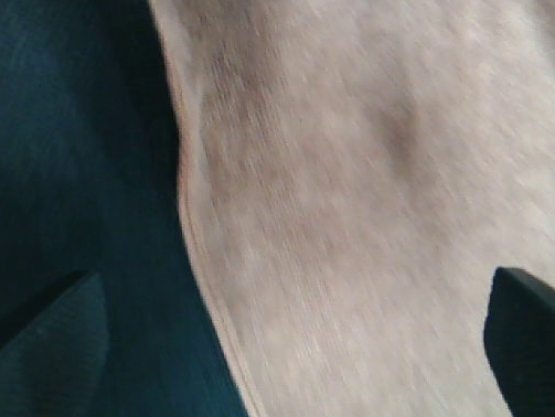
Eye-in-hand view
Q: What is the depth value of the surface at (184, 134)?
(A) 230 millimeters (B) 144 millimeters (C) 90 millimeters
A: B
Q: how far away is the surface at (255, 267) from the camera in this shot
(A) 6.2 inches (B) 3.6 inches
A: A
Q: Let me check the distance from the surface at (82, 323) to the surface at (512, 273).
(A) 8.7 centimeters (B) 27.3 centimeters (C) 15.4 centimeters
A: A
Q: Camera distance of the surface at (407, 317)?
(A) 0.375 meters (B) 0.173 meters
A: B
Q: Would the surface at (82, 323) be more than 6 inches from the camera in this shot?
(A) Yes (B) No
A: B
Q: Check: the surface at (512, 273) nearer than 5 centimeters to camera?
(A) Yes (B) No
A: B
